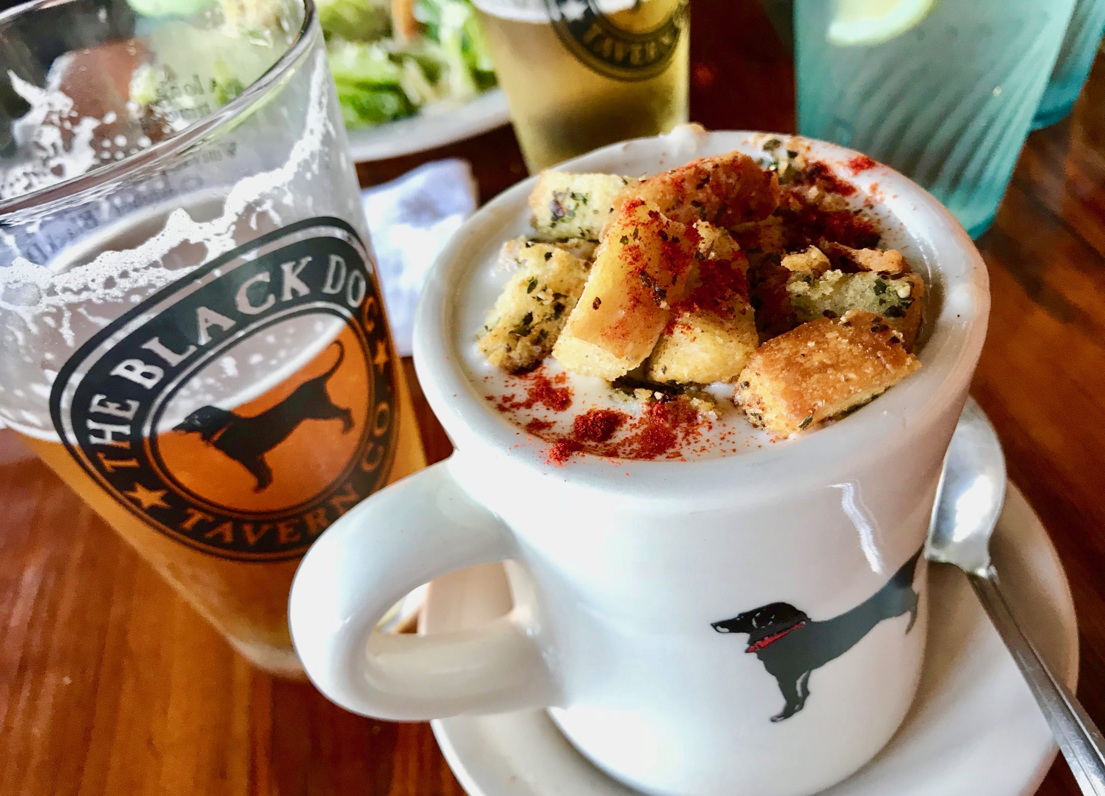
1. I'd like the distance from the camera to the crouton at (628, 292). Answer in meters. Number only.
0.154
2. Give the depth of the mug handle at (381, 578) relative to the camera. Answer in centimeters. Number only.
16.1
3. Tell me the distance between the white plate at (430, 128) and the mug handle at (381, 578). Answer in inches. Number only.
8.5
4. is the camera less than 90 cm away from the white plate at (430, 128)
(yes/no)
yes
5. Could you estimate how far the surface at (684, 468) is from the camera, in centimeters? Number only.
14.5
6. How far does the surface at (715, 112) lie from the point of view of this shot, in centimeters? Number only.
37.1
